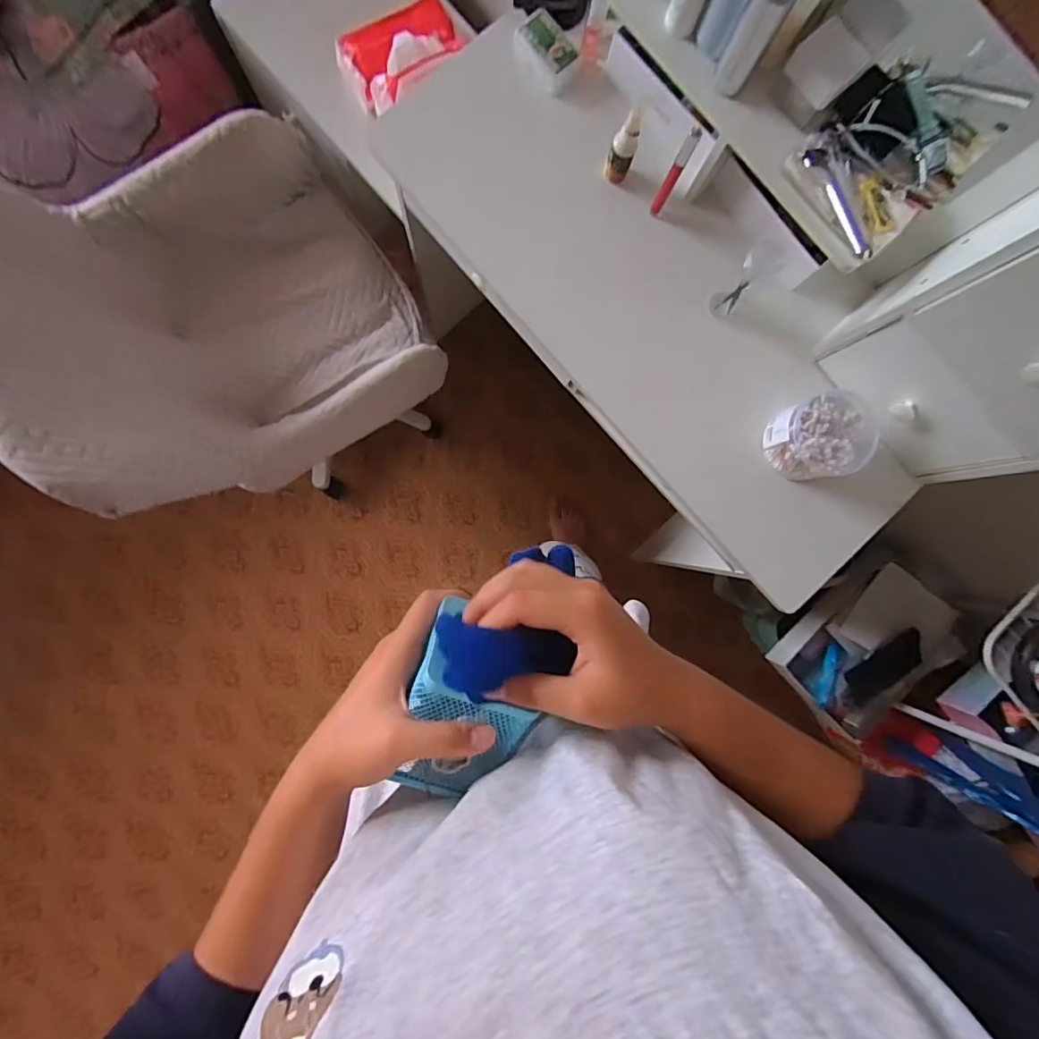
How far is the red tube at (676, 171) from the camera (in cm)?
59.4
